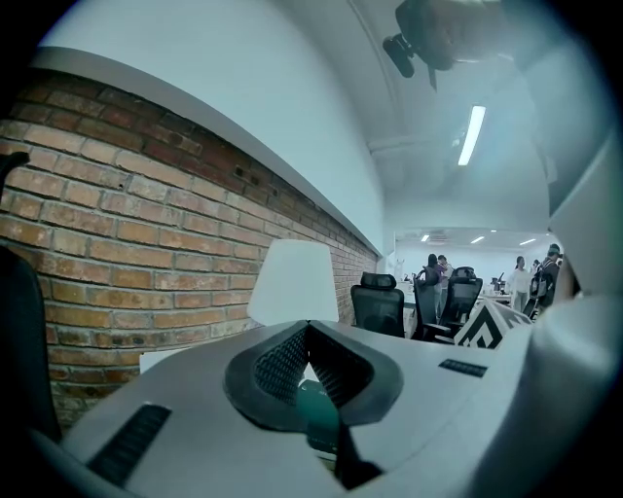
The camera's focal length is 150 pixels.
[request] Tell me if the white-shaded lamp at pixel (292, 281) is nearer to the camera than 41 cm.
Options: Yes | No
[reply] Yes
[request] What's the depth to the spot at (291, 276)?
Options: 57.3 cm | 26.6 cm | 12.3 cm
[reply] 26.6 cm
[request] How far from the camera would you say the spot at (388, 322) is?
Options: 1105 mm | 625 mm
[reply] 1105 mm
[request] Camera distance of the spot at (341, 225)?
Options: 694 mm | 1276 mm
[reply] 1276 mm
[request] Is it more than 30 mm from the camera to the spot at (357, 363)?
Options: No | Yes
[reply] Yes
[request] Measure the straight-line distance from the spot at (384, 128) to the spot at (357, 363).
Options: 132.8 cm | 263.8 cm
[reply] 263.8 cm
